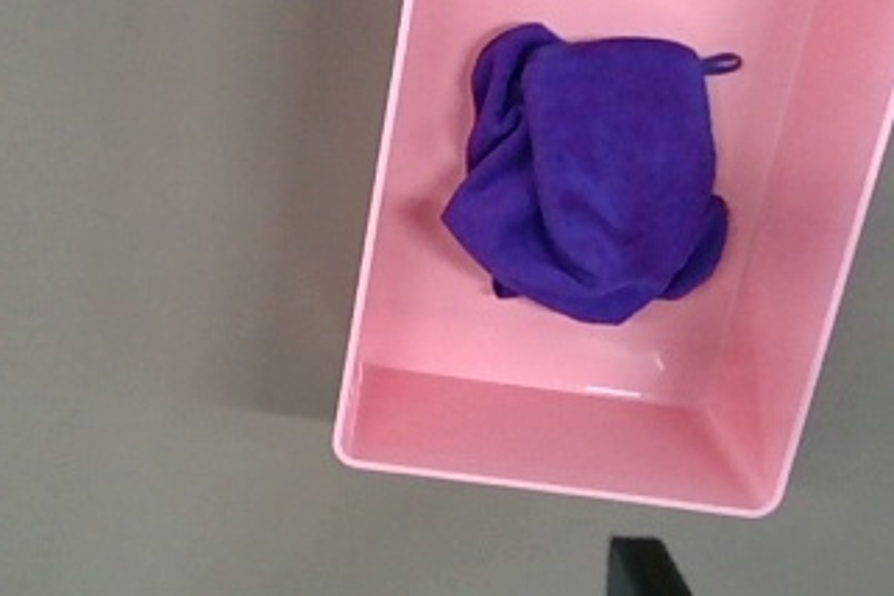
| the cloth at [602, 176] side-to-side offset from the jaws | 14 centimetres to the right. |
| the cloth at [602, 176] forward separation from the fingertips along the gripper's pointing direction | 42 centimetres. |
